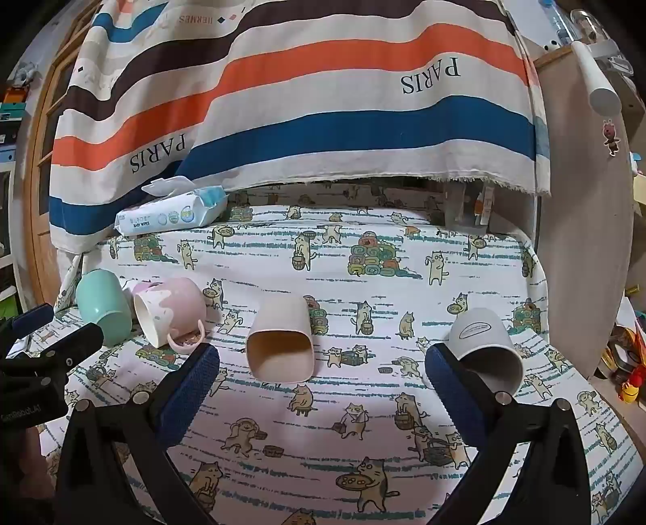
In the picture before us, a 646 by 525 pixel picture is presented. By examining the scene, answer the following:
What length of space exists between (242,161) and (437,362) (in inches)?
16.97

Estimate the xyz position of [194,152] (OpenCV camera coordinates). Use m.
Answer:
(-0.235, -0.218, 0.371)

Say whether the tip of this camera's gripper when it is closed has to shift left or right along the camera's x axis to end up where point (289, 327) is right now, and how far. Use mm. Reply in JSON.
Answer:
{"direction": "left", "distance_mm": 34}

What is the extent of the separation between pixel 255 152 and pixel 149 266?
28.4 centimetres

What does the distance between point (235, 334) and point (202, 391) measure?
274 millimetres

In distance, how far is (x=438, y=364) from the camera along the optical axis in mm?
92

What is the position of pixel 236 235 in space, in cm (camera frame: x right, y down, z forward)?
(-12.9, -5.5, 35.4)

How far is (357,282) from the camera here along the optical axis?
35.6 centimetres

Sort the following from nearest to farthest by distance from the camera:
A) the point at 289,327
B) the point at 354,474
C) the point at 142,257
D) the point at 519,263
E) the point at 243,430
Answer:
the point at 354,474 → the point at 243,430 → the point at 289,327 → the point at 519,263 → the point at 142,257

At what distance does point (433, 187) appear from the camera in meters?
0.473

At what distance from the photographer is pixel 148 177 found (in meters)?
0.367

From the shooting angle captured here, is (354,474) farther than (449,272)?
No

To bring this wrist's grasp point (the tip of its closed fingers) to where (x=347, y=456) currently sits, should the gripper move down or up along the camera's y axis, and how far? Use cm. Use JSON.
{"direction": "down", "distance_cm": 11.1}

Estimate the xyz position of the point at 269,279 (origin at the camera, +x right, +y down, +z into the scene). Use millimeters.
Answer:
(-79, 11, 362)

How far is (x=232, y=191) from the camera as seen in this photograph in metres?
0.436

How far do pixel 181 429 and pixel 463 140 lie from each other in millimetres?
369

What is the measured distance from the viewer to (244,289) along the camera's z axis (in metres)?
0.372

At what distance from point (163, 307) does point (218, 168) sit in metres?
0.269

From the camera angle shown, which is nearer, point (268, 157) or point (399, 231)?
point (399, 231)

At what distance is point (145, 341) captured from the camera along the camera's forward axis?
0.296 meters

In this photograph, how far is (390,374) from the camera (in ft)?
0.859

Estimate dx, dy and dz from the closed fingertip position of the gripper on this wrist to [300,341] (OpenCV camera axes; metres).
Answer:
(-0.029, 0.052, 0.176)

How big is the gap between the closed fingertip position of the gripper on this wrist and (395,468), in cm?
12.9

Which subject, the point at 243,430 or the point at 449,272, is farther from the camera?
the point at 449,272

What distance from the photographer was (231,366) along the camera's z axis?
0.271m

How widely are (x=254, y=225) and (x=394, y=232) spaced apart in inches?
8.20

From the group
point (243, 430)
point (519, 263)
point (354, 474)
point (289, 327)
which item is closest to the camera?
point (354, 474)
